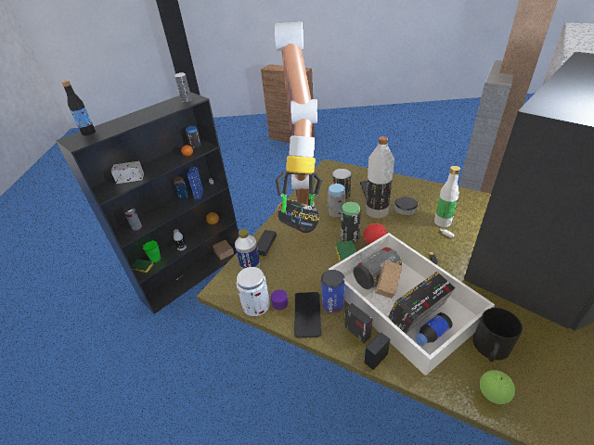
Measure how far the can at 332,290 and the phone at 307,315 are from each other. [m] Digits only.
0.122
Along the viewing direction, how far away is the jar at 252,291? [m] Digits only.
1.021
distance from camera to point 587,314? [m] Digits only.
0.946
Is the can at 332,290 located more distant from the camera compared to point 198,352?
no
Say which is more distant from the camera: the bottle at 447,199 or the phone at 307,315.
bottle
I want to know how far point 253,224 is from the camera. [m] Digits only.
2.835
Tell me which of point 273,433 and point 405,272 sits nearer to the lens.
point 405,272
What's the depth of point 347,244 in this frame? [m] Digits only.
1.267
